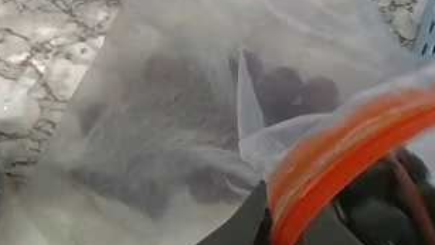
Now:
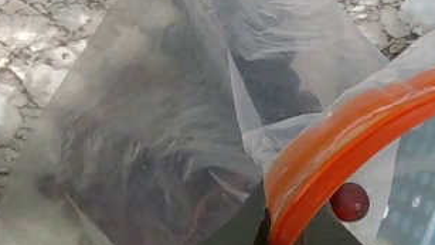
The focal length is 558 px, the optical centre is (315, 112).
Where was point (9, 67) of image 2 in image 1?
[30, 60]
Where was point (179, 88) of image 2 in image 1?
[191, 83]
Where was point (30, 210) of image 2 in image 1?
[46, 199]
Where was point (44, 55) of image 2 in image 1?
[64, 50]
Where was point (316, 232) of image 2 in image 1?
on the gripper
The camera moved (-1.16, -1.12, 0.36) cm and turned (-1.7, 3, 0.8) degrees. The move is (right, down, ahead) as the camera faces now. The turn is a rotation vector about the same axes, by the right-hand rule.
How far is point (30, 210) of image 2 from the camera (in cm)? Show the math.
Match in image 1: (46, 199)
Lens distortion: small
Corrected for the turn = (46, 199) rotated by (1.7, -3, -0.8) degrees = (11, 188)
Parallax in y = 188 - 210 = -22 px
Pixels from centre = 188 - 112 = 76 px
Depth = (focal length * move down - pixels from centre * move ahead) / parallax = (558 * (-1.12) - 76 * 0.36) / (-22) = (-624.96 - 27.36) / (-22) = -652.32 / (-22) = 29.7 cm
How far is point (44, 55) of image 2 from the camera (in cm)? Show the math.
Match in image 1: (64, 50)
Lens distortion: small
Corrected for the turn = (64, 50) rotated by (1.7, -3, -0.8) degrees = (26, 35)
Parallax in y = 35 - 55 = -20 px
Pixels from centre = 35 - 112 = -77 px
Depth = (focal length * move down - pixels from centre * move ahead) / parallax = (558 * (-1.12) - (-77) * 0.36) / (-20) = (-624.96 - (-27.72)) / (-20) = -597.24 / (-20) = 29.9 cm
